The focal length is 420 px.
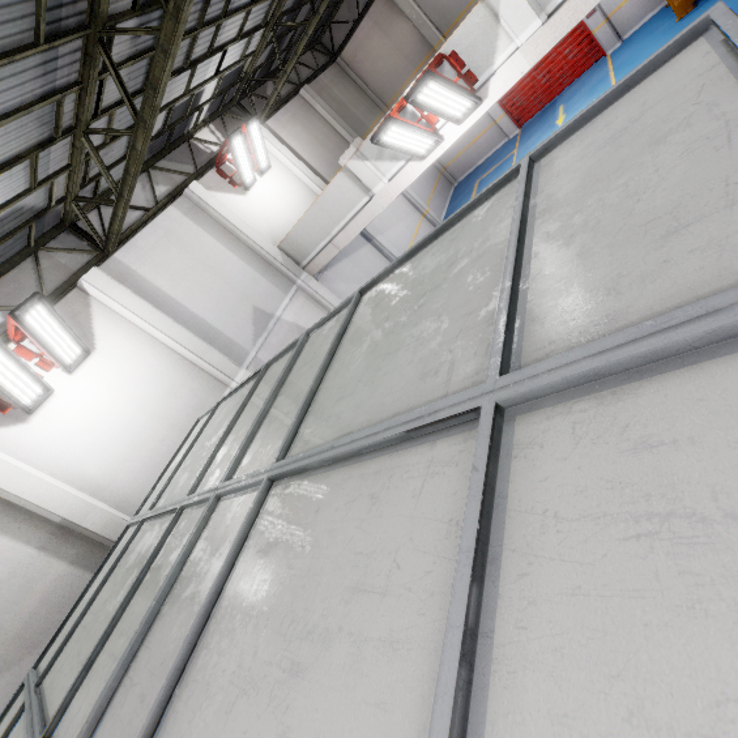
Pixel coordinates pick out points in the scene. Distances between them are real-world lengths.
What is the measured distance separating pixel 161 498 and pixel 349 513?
502 centimetres

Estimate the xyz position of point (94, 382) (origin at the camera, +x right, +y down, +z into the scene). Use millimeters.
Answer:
(-5623, 251, 8453)

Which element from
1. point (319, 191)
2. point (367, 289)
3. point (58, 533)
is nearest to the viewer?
point (367, 289)

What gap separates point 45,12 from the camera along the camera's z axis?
479 cm

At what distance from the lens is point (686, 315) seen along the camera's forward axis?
111 centimetres

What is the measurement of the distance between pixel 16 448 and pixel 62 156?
533 cm

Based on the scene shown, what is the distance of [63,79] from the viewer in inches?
235

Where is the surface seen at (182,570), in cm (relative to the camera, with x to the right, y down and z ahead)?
(-144, 154, 326)

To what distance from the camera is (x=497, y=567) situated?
1.17 metres

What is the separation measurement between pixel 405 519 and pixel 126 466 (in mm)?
8503

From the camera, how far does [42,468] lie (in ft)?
24.7

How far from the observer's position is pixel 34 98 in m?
5.74

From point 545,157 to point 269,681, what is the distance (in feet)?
10.1

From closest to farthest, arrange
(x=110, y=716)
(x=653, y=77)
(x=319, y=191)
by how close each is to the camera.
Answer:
(x=653, y=77), (x=110, y=716), (x=319, y=191)

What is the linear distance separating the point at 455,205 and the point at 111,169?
47.1ft

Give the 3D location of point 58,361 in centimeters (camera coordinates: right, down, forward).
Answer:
(-592, -16, 782)

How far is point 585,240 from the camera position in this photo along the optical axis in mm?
1746

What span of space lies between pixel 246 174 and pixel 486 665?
536 inches

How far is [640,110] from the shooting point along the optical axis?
2.03 meters

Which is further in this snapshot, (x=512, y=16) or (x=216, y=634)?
(x=512, y=16)

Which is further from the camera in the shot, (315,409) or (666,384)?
(315,409)

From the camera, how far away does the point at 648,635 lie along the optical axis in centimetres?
84

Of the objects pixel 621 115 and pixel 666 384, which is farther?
pixel 621 115
